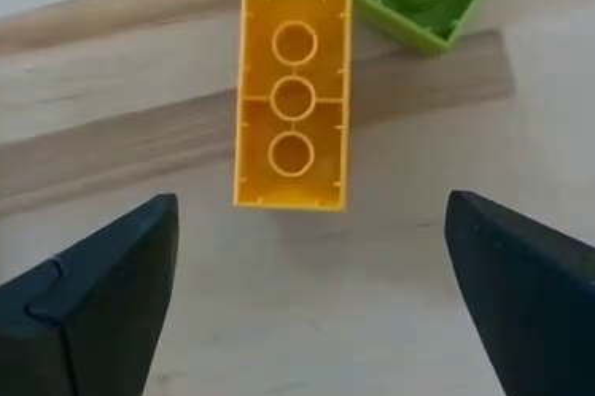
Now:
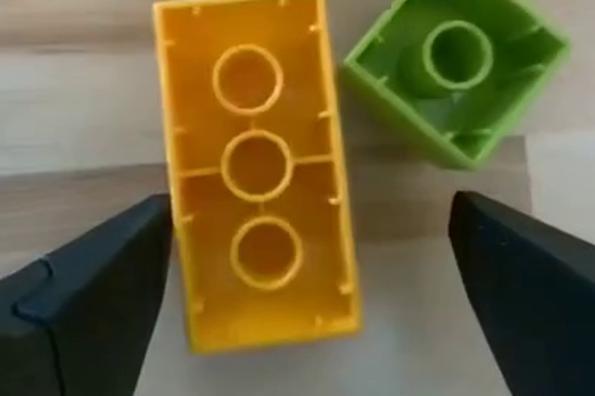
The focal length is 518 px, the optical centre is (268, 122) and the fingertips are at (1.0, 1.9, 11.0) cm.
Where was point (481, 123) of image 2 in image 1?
[453, 17]
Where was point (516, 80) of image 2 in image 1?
out of view
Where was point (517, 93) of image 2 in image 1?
out of view
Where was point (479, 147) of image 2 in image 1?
[451, 33]
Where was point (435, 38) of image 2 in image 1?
out of view
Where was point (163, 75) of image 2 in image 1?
[242, 33]
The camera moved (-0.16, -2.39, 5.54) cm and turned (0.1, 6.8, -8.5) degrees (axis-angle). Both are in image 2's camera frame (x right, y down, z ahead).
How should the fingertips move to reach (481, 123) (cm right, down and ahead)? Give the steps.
In image 1: (453, 17)
Lens distortion: small
Corrected for the turn = (453, 17) rotated by (-0.1, -6.8, 8.5) degrees = (399, 45)
Disparity in x = 399 - 481 = -82 px
Pixels from centre = 399 - 268 = 131 px
Depth = (focal length * move right - pixels from centre * move ahead) / disparity = (518 * (-0.16) - 131 * 5.54) / (-82) = (-82.88 - 725.74) / (-82) = -808.62 / (-82) = 9.9 cm
Right of the camera = (x - centre x) * depth / focal length = (481 - 268) * 9.9 / 518 = 4.1 cm
Down from the camera = (y - centre y) * depth / focal length = (123 - 122) * 9.9 / 518 = 0.0 cm
From the fingertips = (right, down, depth) - fingertips = (4.1, 0.0, 9.9) - (1.0, 1.9, 11.0) = (3.1, -1.9, -1.1) cm
Between the fingers? no
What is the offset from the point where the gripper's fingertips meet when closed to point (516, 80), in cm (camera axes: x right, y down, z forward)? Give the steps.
In image 1: out of view, so can't triangulate
Estimated depth ≈ 10.1 cm
Right of the camera = (x - centre x) * depth / focal length = (516 - 268) * 10.1 / 518 = 4.8 cm
Down from the camera = (y - centre y) * depth / focal length = (80 - 122) * 10.1 / 518 = -0.8 cm
From the fingertips = (right, down, depth) - fingertips = (4.8, -0.8, 10.1) - (1.0, 1.9, 11.0) = (3.8, -2.7, -0.9) cm
Between the fingers? no
